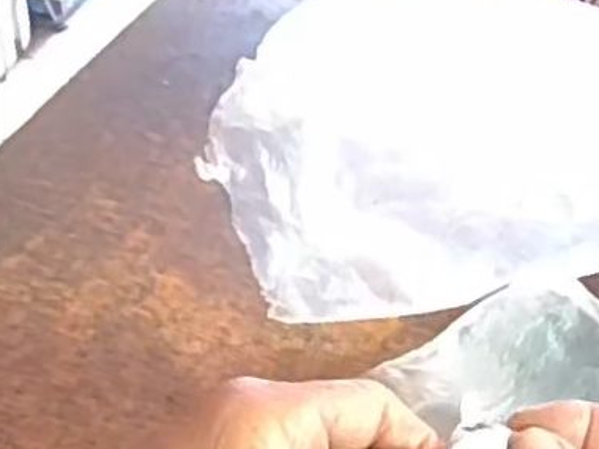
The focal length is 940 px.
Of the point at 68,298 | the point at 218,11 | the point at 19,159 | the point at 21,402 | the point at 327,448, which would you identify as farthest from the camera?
the point at 218,11

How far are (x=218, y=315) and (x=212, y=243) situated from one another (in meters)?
0.05

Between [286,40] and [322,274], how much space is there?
0.432 feet

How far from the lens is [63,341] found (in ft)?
1.48

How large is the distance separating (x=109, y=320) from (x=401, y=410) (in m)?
0.20

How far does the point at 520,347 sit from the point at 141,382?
173 mm

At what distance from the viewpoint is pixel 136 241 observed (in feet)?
1.66

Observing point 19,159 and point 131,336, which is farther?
point 19,159

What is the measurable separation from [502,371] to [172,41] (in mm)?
351

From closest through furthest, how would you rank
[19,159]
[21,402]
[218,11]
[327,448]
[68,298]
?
[327,448] → [21,402] → [68,298] → [19,159] → [218,11]

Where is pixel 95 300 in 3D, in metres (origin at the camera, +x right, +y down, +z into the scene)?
(-0.099, 0.037, 0.474)

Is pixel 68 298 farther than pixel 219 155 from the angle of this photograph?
Yes

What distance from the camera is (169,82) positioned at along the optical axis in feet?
2.03

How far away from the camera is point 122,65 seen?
2.066ft

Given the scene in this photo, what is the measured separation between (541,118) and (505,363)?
5.82 inches

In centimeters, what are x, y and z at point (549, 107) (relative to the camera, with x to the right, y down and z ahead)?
(13.3, -6.2, 49.5)

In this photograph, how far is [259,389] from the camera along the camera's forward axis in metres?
0.29

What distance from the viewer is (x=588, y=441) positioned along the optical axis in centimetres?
30.1

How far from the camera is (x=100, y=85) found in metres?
0.61

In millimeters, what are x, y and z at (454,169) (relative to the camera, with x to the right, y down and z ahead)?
(85, -30, 513)

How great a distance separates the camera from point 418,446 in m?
0.30

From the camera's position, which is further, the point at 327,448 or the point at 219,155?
the point at 219,155

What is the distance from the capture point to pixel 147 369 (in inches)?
17.33
